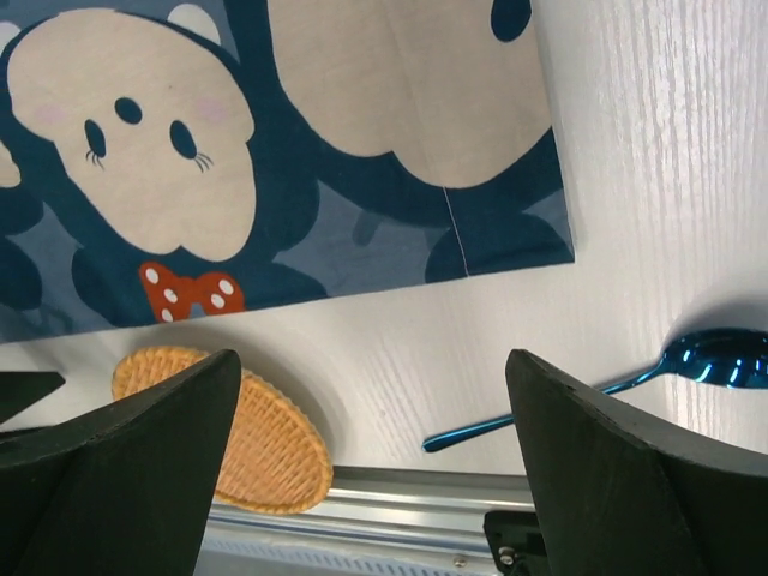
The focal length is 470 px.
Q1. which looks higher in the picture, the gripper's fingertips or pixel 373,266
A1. pixel 373,266

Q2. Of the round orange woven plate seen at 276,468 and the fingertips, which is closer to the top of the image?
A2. the fingertips

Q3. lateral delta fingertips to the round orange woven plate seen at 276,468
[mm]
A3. left 79 mm

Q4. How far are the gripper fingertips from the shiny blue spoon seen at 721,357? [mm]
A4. 157 mm

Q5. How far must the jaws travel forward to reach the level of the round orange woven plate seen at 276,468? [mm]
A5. 48 mm

